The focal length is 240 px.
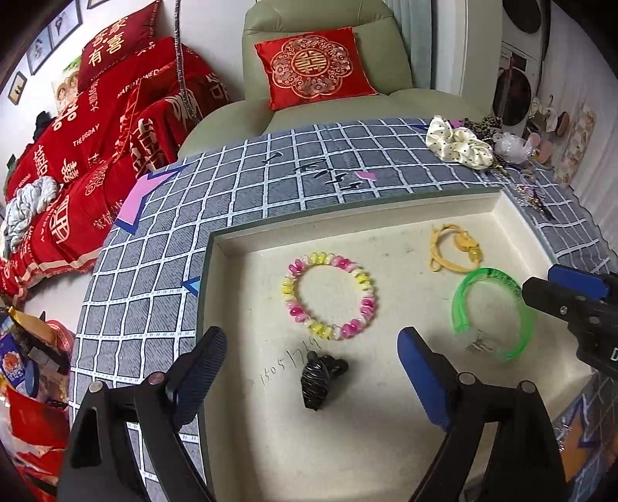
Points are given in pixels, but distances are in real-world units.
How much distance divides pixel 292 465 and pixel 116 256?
11.86 inches

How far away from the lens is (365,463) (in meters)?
0.104

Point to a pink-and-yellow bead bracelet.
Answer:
(329, 295)

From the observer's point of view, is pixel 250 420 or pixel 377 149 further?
pixel 377 149

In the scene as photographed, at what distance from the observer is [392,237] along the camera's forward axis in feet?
0.640

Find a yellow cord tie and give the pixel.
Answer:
(456, 249)

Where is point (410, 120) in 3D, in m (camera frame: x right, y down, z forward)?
(0.176, -0.258, 0.345)

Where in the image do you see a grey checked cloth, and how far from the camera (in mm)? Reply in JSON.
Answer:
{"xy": [162, 247], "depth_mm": 231}

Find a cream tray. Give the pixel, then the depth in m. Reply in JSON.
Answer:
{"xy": [240, 247], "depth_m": 0.195}

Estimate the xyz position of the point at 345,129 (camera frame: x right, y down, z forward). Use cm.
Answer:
(5.2, -21.1, 33.0)

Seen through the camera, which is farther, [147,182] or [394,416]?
[147,182]

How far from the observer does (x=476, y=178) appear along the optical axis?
0.787 feet

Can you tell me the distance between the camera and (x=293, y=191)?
250mm

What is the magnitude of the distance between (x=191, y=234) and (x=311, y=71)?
31.86 inches

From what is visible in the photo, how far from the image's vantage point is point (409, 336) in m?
0.096

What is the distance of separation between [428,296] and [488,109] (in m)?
1.346

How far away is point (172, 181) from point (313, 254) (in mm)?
288

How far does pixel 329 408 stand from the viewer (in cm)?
12.7

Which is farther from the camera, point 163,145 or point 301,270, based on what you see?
point 163,145

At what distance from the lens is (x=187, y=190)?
0.289 m

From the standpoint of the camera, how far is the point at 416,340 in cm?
9.3
